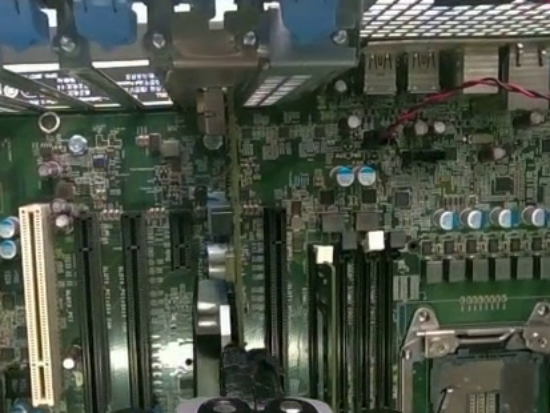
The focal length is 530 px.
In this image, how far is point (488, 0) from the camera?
10.5 cm

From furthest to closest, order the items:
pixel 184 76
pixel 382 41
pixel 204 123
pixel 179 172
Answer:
pixel 179 172, pixel 382 41, pixel 204 123, pixel 184 76

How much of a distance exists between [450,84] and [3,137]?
0.619 ft

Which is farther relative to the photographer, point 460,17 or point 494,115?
point 494,115

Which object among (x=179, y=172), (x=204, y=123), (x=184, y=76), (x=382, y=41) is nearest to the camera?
(x=184, y=76)

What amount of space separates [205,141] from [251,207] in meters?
0.035

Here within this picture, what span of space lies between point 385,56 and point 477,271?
0.103 metres

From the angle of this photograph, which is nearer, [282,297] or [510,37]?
[510,37]

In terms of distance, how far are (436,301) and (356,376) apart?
50 millimetres

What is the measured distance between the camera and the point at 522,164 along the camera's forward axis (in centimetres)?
24.6

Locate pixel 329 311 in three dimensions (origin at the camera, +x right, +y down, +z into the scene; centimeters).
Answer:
(2.1, 4.1, 21.1)

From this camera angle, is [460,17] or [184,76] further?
[460,17]

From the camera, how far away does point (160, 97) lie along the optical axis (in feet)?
0.647

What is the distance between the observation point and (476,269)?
241mm

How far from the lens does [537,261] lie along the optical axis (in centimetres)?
24.8

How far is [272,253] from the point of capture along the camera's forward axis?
0.232 m

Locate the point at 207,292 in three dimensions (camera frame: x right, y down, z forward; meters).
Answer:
(-0.022, 0.028, 0.170)

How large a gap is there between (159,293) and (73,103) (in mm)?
90

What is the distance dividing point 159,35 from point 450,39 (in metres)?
0.125

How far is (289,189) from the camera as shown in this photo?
232 mm

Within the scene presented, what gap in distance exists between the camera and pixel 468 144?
9.49 inches

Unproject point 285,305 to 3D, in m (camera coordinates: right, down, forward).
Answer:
(0.004, 0.044, 0.235)

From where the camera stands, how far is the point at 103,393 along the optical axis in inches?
9.01
